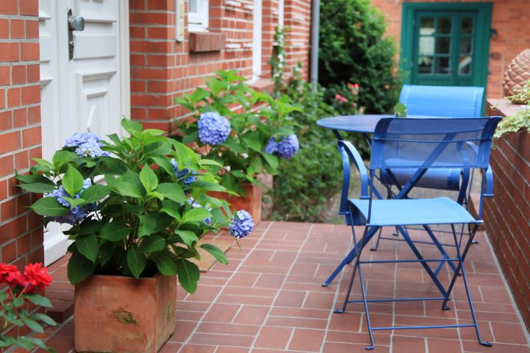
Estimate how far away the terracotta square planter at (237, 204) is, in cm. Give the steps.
Edges: (209, 192), (260, 221)
Actual size ≈ 41.0 cm
Size in pixels = √((260 - 209)² + (221 - 192)²) = 59 px
Focal length ≈ 760 px
Distance = focal length · actual size / size in pixels = 760 · 41.0 / 59 = 528.1 cm
